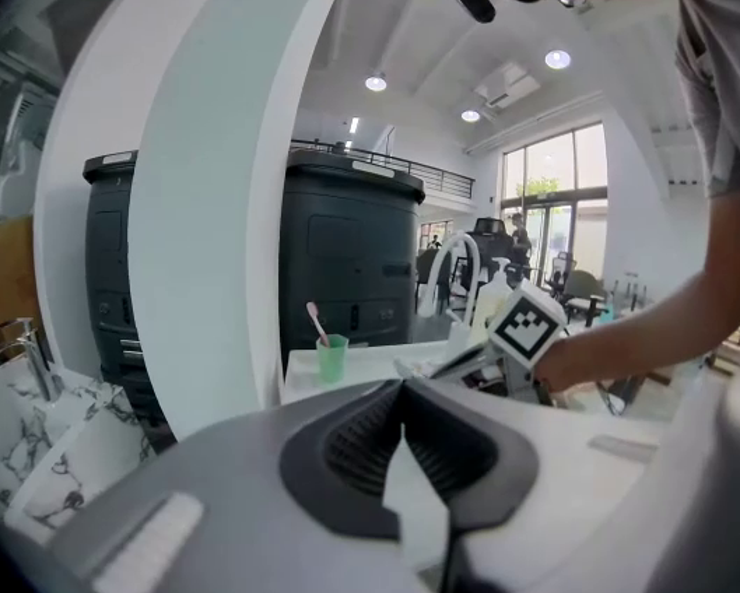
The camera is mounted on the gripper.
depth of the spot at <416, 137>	200.4 inches.
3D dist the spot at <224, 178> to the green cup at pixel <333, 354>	14.9 inches.
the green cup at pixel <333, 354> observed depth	17.9 inches.
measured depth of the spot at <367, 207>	24.5 inches.
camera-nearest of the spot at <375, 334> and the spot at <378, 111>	The spot at <375, 334>.
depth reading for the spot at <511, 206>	196.4 inches.
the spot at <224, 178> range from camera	9.6 inches.
